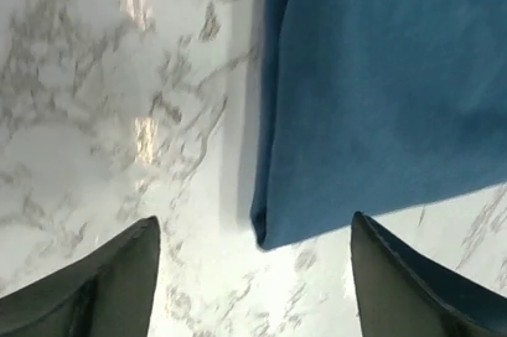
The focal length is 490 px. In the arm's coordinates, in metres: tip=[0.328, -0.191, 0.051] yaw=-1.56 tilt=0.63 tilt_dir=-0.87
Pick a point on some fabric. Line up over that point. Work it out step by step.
Fabric: at (454, 9)
Where the gripper would land: (200, 172)
Gap right in the picture ≈ 0.103 m
Gap up in the picture ≈ 0.051 m
Picture right, in the arm's axes = (cos(yaw), sin(yaw)) = (cos(-1.56), sin(-1.56)) = (0.011, -1.000)
Picture up, in the arm's axes = (-sin(yaw), cos(yaw)) = (1.000, 0.011)
Move = gap right × picture right + gap up × picture up = 0.103 × (0.011, -1.000) + 0.051 × (1.000, 0.011) = (0.052, -0.102) m
New position = tip + move = (0.328, -0.191) + (0.052, -0.102) = (0.380, -0.293) m
Distance to move = √(0.052² + (-0.102)²) = 0.114 m
Lined up already (within 0.02 m)? 0.114 ≥ 0.02, so no
